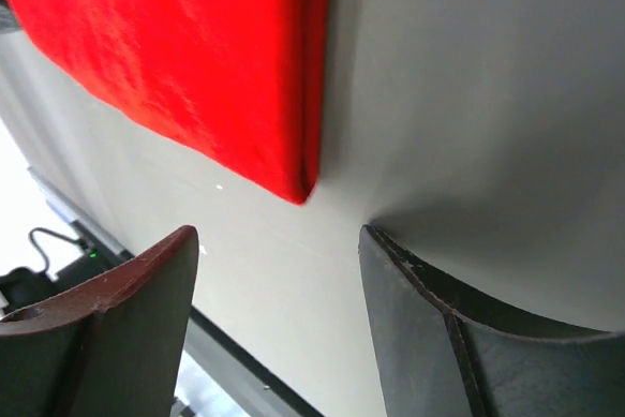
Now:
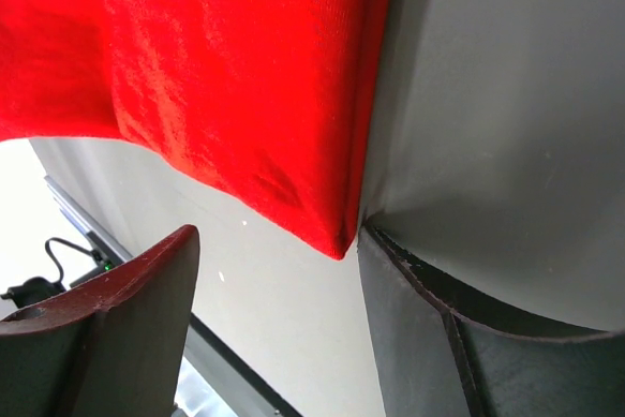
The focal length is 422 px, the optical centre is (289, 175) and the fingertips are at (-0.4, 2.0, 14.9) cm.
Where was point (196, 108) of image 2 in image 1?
[152, 54]
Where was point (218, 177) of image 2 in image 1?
[176, 127]
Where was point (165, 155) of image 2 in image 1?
[123, 108]
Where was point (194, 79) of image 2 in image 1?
[147, 20]
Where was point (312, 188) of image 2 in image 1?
[271, 132]
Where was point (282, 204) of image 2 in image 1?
[244, 154]
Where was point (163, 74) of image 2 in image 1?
[117, 16]
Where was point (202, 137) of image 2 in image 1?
[156, 84]
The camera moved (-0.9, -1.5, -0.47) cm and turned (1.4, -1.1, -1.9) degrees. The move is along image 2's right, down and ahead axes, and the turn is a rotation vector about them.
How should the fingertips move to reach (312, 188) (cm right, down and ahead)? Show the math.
Same point in image 1: (271, 132)
Lens distortion: small
With the camera's turn undone = (271, 132) rotated by (-1.4, 1.1, 1.9) degrees = (280, 142)
Shift in y = 142 - 188 = -46 px
Pixels from centre = 142 - 175 = -33 px
Depth = (focal length × move down - pixels from centre × move ahead) / shift = (422 × (-1.5) - (-33) × (-0.47)) / (-46) = (-633 - 15.51) / (-46) = -648.51 / (-46) = 14.1 cm
Right of the camera = (x - centre x) × depth / focal length = (312 - 289) × 14.1 / 422 = 0.8 cm
Down from the camera = (y - centre y) × depth / focal length = (188 - 175) × 14.1 / 422 = 0.4 cm
Offset = (right, down, depth) - fingertips = (0.8, 0.4, 14.1) - (-0.4, 2.0, 14.9) = (1.2, -1.6, -0.8) cm
Would the fingertips close on that exact spot? maybe
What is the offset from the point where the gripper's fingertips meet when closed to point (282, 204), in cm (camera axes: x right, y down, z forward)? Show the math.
Same point in image 1: (244, 154)
Lens distortion: small
With the camera's turn undone = (244, 154) rotated by (-1.4, 1.1, 1.9) degrees = (253, 163)
Shift in y = 163 - 204 = -41 px
Pixels from centre = 163 - 175 = -12 px
Depth = (focal length × move down - pixels from centre × move ahead) / shift = (422 × (-1.5) - (-12) × (-0.47)) / (-41) = (-633 - 5.64) / (-41) = -638.64 / (-41) = 15.6 cm
Right of the camera = (x - centre x) × depth / focal length = (282 - 289) × 15.6 / 422 = -0.3 cm
Down from the camera = (y - centre y) × depth / focal length = (204 - 175) × 15.6 / 422 = 1.1 cm
Offset = (right, down, depth) - fingertips = (-0.3, 1.1, 15.6) - (-0.4, 2.0, 14.9) = (0.1, -0.9, 0.7) cm
Would the fingertips close on that exact spot? maybe
